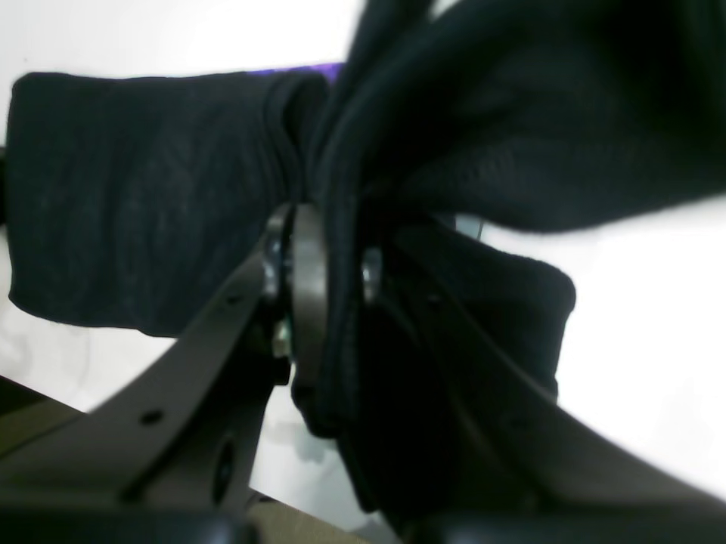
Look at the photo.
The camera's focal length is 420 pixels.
Question: Quick one: depth of the point at [677, 112] (m)? Leave out the unit.
Answer: 0.163

Question: Report the depth value at the point at [584, 292]. Measure in m. Leave out the unit.
Answer: 0.203

Question: Estimate how far from the lens the point at [112, 462] is. Measure in m. Leave out the unit.
Answer: 0.047

Question: How far is the point at [677, 112] located from the point at [671, 291] (m)? Leave out the unit.
Answer: 0.078

Question: Judge whether the point at [671, 291] lies more than 0.4 metres away from the camera. True or false?
Answer: False.

Question: The point at [715, 386] vs the point at [231, 342], which is nearer the lens?
Answer: point at [231, 342]

